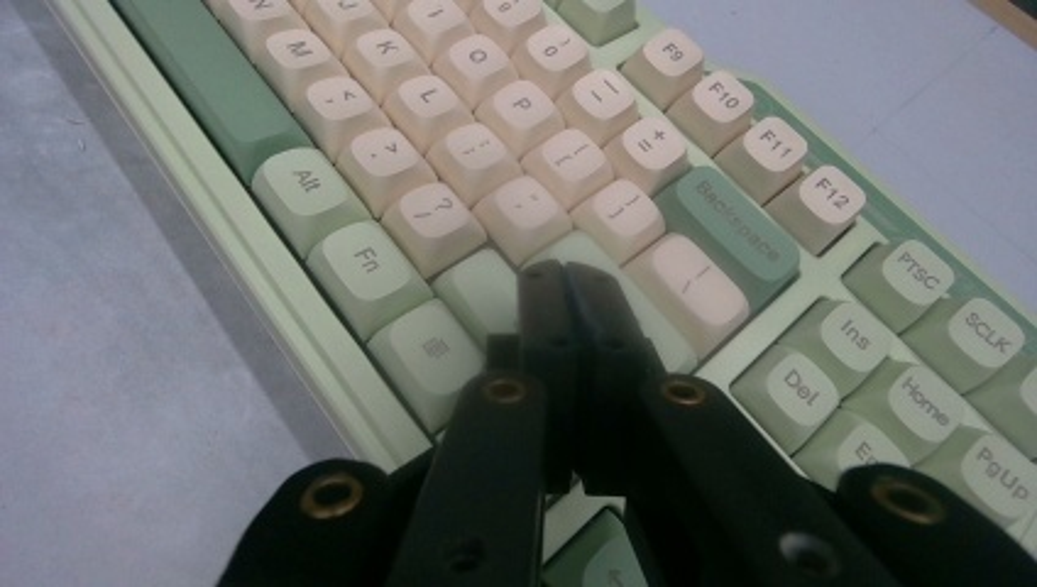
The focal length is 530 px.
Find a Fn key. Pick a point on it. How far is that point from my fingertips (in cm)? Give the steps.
Where the fingertips would meet: at (559, 324), depth ≈ 11.2 cm
Fn key: at (363, 260), depth ≈ 10.9 cm
Forward = object depth - fingertip depth = 10.9 - 11.2 = -0.3 cm
Right of the fingertips ≈ -4.0 cm
Down from the fingertips ≈ -1.3 cm
Distance = √(forward² + right² + down²) = √((-0.3)² + (-4.0)² + (-1.3)²) = 4.2 cm
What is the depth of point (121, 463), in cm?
10.8
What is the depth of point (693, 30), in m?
0.221
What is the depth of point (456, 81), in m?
0.138
